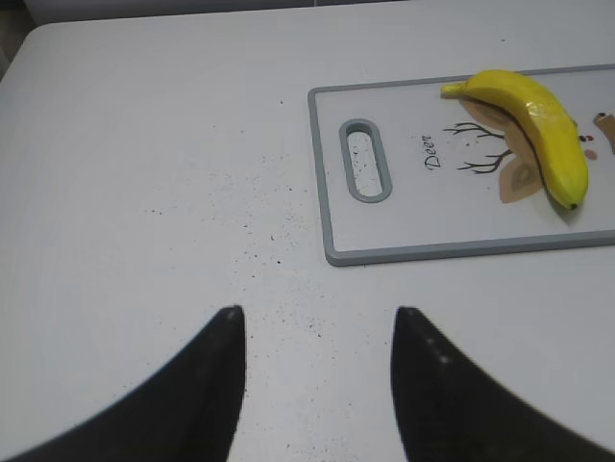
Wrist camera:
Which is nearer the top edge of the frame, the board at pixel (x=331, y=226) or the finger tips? The board at pixel (x=331, y=226)
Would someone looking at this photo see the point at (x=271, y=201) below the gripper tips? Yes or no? No
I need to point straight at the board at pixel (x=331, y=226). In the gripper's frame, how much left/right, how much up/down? Right 1.4cm, down 7.7cm
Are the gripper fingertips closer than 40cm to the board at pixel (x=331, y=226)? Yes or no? Yes
